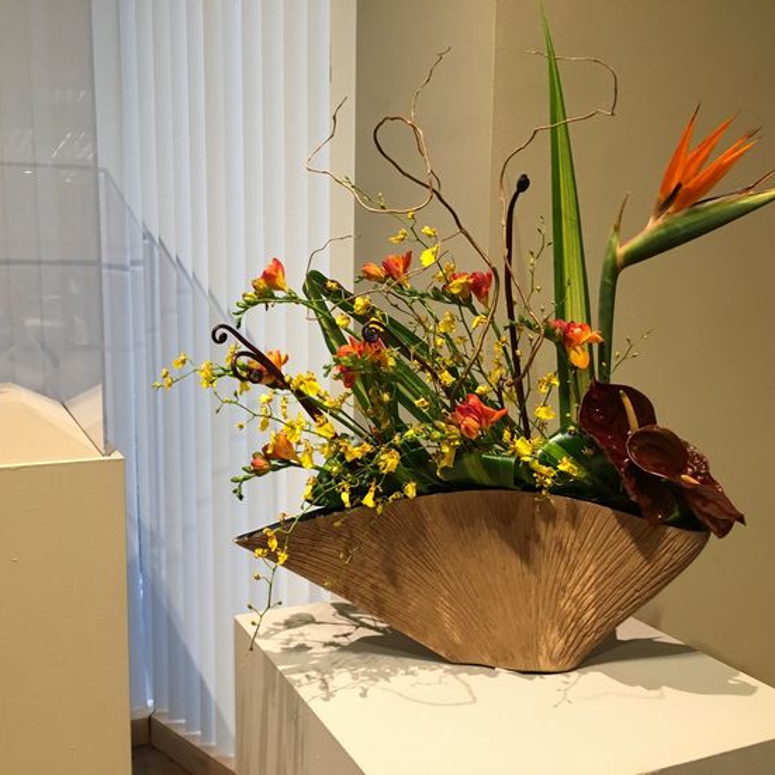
Depth of the fan-shaped ceramic vase from the viewer? Round it. Don't use digits.
one hundred seven centimetres
Depth of the green spiky leaf near [567, 241] from the viewer? Round it. Don't use digits.
one hundred twelve centimetres
Depth of the spot at [386, 545] from the viewer? Round it. Don't use digits.
one hundred nine centimetres
Depth of the spot at [743, 18] from the viewer? Round it. Don't use digits.
one hundred forty-four centimetres
Depth of the spot at [54, 384] from the viewer? Round it. Don't use digits.
one hundred fifty-four centimetres
